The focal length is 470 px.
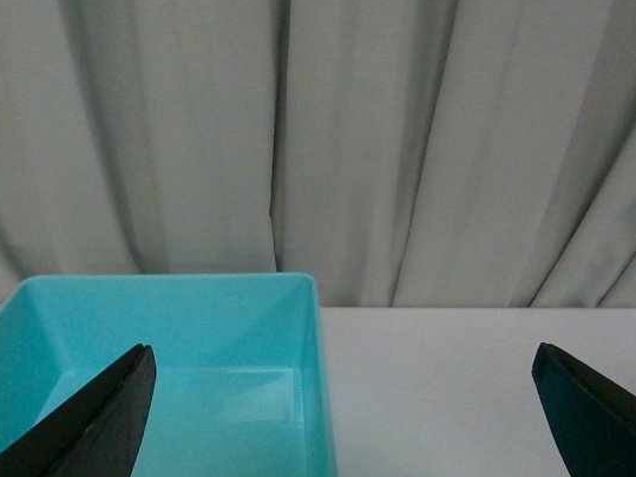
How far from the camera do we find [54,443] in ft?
0.220

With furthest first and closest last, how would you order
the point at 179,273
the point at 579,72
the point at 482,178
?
the point at 179,273, the point at 482,178, the point at 579,72

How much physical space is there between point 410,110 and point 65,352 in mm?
371

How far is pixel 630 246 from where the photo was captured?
1.617ft

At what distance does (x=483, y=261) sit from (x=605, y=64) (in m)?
0.201

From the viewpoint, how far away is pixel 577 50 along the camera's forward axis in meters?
0.371

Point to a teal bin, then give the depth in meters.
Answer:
[316,347], 0.325 meters

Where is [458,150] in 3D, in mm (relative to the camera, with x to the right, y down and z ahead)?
(120, -75, 412)

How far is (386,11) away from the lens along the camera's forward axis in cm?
35.4

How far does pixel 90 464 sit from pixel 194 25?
1.111ft

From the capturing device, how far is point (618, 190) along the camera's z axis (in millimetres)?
442

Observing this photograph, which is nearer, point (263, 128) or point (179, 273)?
point (263, 128)

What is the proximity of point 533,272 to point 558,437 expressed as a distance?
0.453 m

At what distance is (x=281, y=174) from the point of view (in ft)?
1.406

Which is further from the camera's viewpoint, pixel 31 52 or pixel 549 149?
pixel 549 149

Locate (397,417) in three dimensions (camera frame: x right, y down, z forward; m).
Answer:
(0.067, 0.151, 0.398)

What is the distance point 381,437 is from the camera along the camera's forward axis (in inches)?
15.03

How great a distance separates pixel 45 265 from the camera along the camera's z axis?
48.3cm
